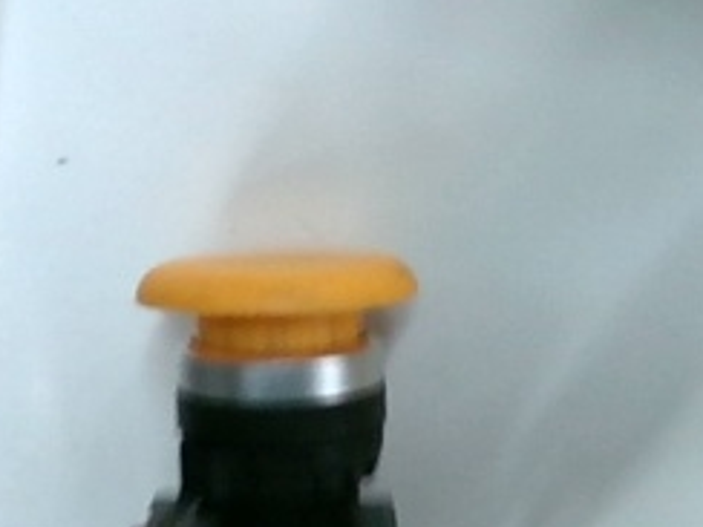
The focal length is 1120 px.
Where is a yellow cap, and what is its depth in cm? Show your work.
Location: (254, 303)
Edge pixels: (151, 306), (387, 306)
Apparent size = 387 − 151 = 236 px
Actual size ≈ 3.1 cm
Depth = focal length × actual size / apparent size = 1120 × 3.1 / 236 = 14.7 cm
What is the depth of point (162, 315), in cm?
17.4
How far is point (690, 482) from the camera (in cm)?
18.0
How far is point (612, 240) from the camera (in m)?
0.173
